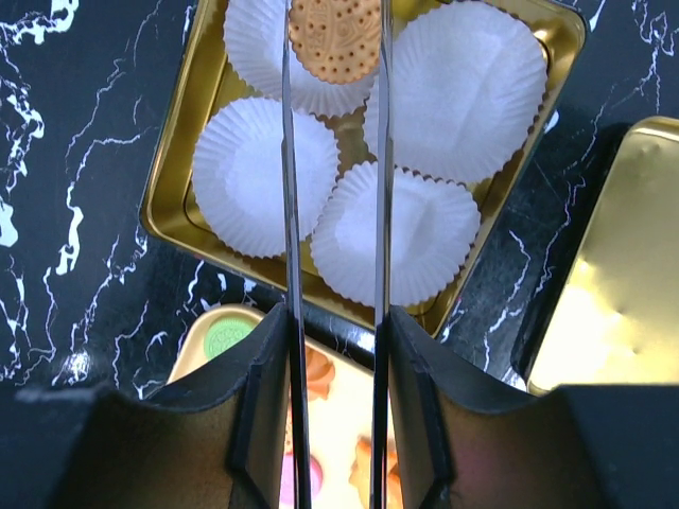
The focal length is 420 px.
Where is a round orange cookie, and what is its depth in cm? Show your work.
Location: (333, 32)
Endpoints: (292, 41), (379, 41)
Apparent size = 379 − 292 = 87 px
Physical size ≈ 4.0 cm
Distance = focal length × physical size / apparent size = 420 × 4.0 / 87 = 19.3 cm
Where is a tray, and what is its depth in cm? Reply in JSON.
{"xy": [208, 85], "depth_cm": 22.6}
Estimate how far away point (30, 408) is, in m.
0.033
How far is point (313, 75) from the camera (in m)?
0.196
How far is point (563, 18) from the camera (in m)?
0.189
